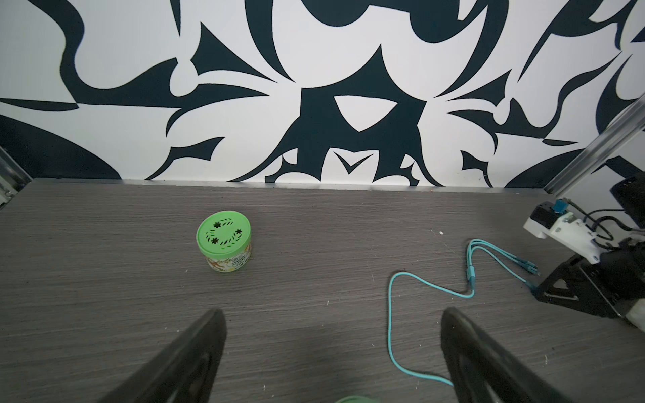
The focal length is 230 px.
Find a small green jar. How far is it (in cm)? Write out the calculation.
Location: (223, 244)
Edge pixels: (197, 242), (250, 241)
Apparent span = sqrt((250 - 197)^2 + (242 - 241)^2) = 53 px
Actual span ≈ 6.6 cm
Depth = focal length * actual span / apparent span = 230 * 6.6 / 53 = 28.6 cm
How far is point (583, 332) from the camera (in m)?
0.356
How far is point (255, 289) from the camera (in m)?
0.314
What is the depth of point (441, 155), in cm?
51.3
